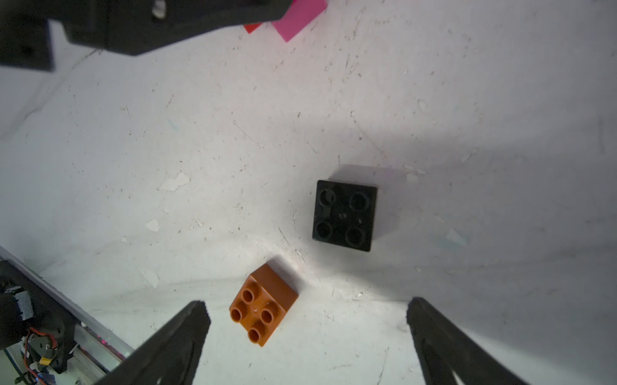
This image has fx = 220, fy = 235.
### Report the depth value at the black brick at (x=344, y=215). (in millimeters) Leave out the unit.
112

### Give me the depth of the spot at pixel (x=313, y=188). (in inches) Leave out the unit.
5.5

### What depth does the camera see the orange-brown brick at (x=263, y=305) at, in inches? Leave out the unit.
5.3

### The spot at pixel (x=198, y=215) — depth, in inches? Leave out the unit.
6.9

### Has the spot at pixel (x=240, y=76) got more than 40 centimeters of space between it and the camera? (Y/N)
N

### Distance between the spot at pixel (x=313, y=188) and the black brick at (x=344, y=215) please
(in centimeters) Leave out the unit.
3.4

